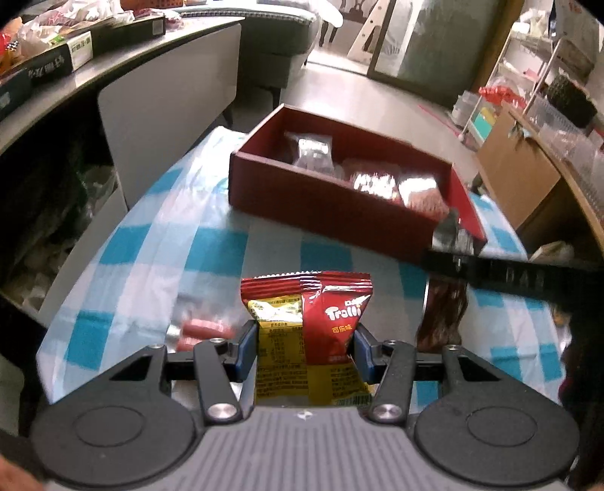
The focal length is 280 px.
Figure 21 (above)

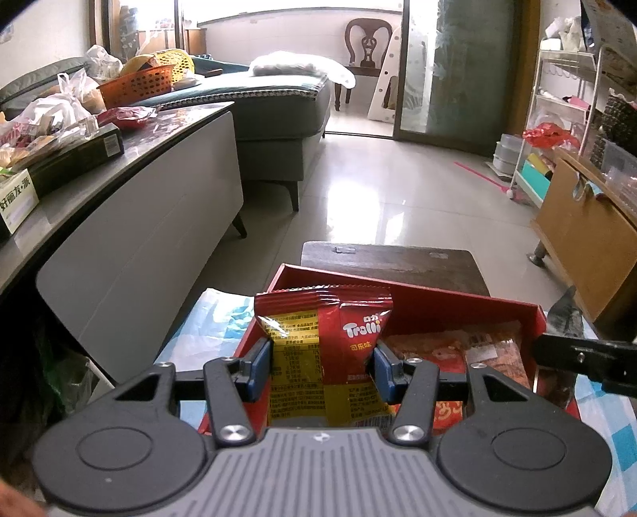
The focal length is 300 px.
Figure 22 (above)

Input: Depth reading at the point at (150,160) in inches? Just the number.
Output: 14.5
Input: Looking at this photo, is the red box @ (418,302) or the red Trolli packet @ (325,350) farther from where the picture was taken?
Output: red box
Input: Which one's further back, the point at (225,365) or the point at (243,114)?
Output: point at (243,114)
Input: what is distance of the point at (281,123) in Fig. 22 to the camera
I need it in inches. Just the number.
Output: 28.3
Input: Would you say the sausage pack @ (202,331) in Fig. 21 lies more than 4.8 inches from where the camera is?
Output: yes
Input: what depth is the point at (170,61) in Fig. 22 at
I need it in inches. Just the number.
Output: 31.9
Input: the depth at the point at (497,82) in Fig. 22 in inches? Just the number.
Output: 48.8
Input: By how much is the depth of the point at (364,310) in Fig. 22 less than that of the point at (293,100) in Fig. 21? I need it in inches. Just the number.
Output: 37.6
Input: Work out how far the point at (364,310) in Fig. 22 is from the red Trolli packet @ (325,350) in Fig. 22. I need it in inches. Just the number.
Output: 1.2
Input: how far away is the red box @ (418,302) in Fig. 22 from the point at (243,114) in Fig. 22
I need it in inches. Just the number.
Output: 27.6
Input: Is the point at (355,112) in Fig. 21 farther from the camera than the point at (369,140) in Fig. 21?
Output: yes
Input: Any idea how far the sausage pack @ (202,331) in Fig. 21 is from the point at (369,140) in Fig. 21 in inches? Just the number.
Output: 13.3
